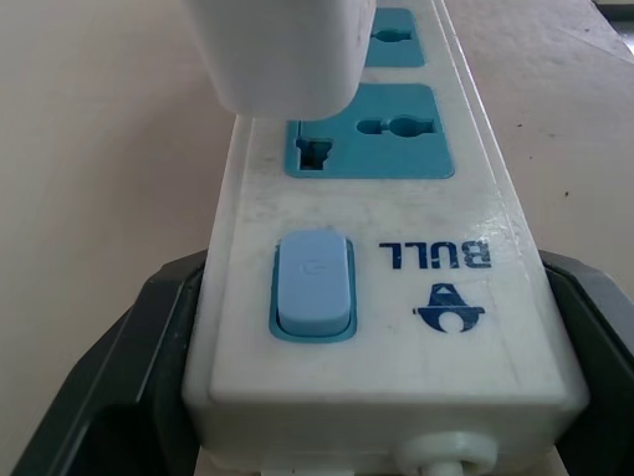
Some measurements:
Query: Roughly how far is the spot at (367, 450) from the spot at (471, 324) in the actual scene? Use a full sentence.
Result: The vector from the spot at (367, 450) to the spot at (471, 324) has a length of 2.5 cm.
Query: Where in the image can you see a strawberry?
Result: This photo doesn't show any strawberry.
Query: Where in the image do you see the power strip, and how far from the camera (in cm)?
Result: (371, 238), 8.4 cm
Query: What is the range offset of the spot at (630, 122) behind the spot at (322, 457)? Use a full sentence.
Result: From the camera, the spot at (630, 122) is more distant than the spot at (322, 457) by 7.6 cm.
